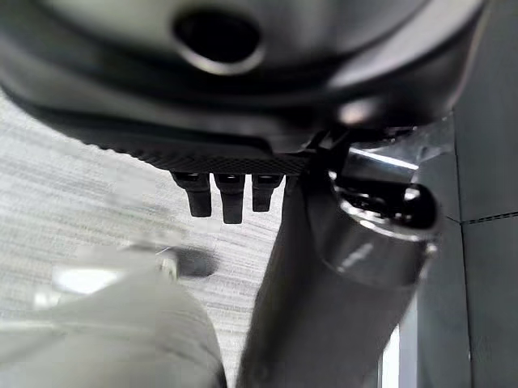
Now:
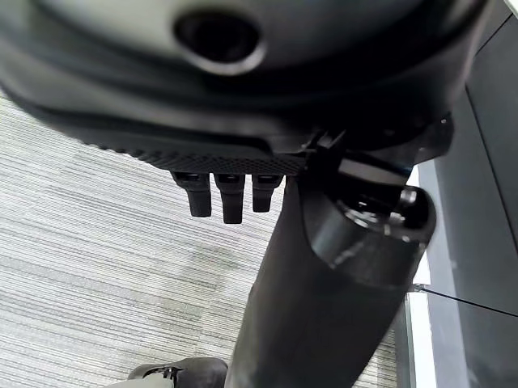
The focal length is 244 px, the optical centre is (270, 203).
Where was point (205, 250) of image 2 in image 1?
hidden
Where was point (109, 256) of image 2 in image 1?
hidden
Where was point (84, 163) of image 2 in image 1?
hidden
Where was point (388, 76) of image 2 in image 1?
on the gripper
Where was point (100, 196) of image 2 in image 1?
hidden
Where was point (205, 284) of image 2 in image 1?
hidden
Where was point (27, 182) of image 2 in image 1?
hidden
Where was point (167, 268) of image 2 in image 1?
hidden
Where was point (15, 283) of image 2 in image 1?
[40, 163]
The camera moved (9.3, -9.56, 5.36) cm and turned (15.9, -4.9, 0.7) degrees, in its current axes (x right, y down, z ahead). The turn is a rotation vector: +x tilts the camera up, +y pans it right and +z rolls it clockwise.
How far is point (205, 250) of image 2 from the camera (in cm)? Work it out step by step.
In image 1: hidden, so can't triangulate
Estimated depth ≈ 62.1 cm
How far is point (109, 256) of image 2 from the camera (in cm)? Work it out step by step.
In image 1: hidden, so can't triangulate
Estimated depth ≈ 56.6 cm
